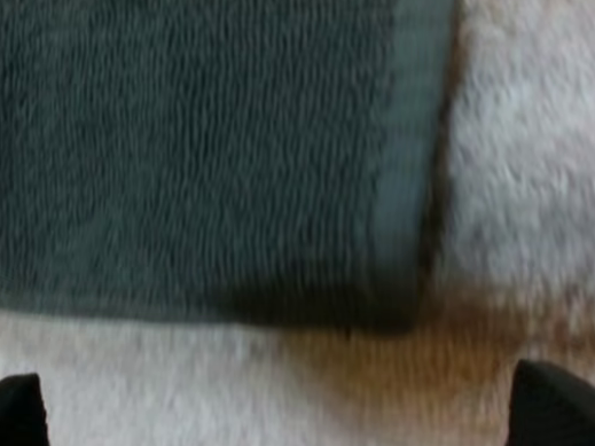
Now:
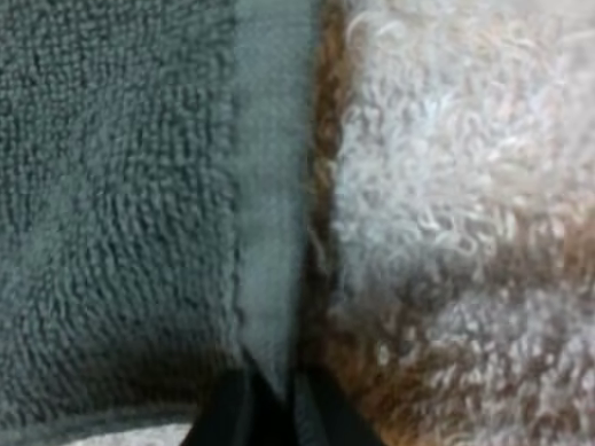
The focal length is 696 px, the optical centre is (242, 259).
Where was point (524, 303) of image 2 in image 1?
[568, 238]
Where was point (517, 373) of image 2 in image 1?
[557, 291]
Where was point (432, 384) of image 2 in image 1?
[492, 299]
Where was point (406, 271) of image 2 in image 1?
[482, 212]
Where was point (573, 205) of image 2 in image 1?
out of view
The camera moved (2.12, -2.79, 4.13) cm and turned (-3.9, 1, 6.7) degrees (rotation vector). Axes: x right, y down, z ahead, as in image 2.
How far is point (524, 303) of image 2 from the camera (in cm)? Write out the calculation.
Match in image 1: (568, 238)
Lens distortion: small
Corrected for the turn = (568, 238) rotated by (3.9, -1, -6.7) degrees = (548, 154)
Parallax in y = 154 - 303 = -149 px
Pixels from centre = 154 - 259 = -105 px
Depth = (focal length * move down - pixels from centre * move ahead) / parallax = (696 * (-2.79) - (-105) * 4.13) / (-149) = (-1941.84 - (-433.65)) / (-149) = -1508.19 / (-149) = 10.1 cm
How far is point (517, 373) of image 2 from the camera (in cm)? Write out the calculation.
Match in image 1: (557, 291)
Lens distortion: small
Corrected for the turn = (557, 291) rotated by (3.9, -1, -6.7) degrees = (542, 208)
Parallax in y = 208 - 373 = -165 px
Pixels from centre = 208 - 259 = -51 px
Depth = (focal length * move down - pixels from centre * move ahead) / parallax = (696 * (-2.79) - (-51) * 4.13) / (-165) = (-1941.84 - (-210.63)) / (-165) = -1731.21 / (-165) = 10.5 cm
